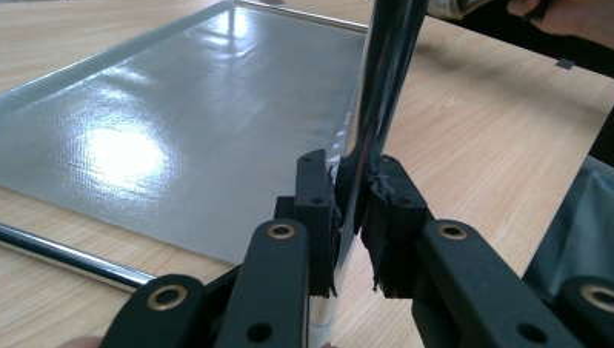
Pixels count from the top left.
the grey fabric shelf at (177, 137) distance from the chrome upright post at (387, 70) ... 21.2 cm
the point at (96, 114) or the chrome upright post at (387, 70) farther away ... the point at (96, 114)
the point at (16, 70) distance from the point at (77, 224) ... 21.4 cm
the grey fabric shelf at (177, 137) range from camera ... 25.1 cm
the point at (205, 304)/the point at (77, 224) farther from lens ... the point at (77, 224)
